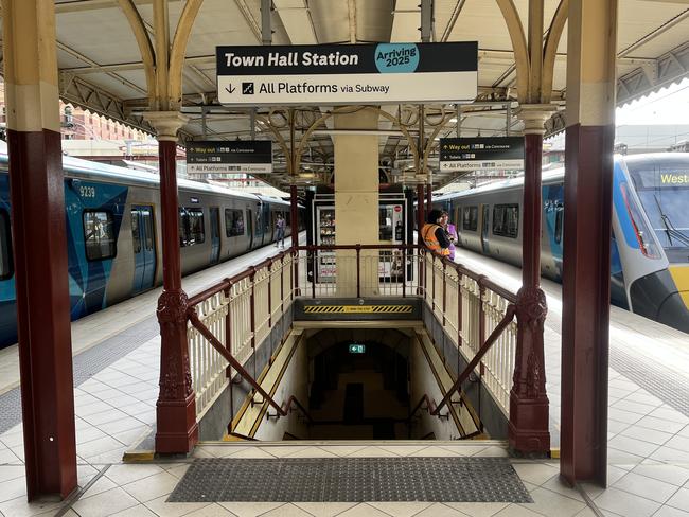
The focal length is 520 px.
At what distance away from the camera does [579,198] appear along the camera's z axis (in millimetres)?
3047

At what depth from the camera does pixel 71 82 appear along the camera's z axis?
7605 millimetres

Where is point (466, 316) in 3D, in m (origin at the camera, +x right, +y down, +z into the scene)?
(1.36, 0.64, 5.83)

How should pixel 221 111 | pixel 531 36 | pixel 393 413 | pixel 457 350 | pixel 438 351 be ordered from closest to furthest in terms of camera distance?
1. pixel 531 36
2. pixel 457 350
3. pixel 438 351
4. pixel 221 111
5. pixel 393 413

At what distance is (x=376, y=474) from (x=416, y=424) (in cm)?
739

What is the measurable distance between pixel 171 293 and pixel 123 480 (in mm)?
1222

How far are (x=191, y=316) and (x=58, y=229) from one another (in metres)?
1.09

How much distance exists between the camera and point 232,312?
5008 mm

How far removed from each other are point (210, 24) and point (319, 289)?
5.36 meters

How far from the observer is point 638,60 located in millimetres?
6859

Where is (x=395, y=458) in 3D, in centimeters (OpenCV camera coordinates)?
(34, 134, 351)

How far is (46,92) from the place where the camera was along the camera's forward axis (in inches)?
116

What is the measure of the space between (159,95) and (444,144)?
6287 mm

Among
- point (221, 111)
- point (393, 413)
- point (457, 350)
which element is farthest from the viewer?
point (393, 413)

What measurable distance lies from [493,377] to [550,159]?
31.5m

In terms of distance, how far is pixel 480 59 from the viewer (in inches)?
287

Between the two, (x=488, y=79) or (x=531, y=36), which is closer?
(x=531, y=36)

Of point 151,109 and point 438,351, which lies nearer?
point 151,109

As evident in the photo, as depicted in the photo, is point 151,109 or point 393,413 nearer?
point 151,109

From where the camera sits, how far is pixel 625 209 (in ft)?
27.6

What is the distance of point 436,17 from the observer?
19.3 ft

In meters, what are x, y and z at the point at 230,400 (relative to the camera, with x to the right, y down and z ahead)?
(-1.08, 1.35, 4.96)

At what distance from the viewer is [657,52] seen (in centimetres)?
660
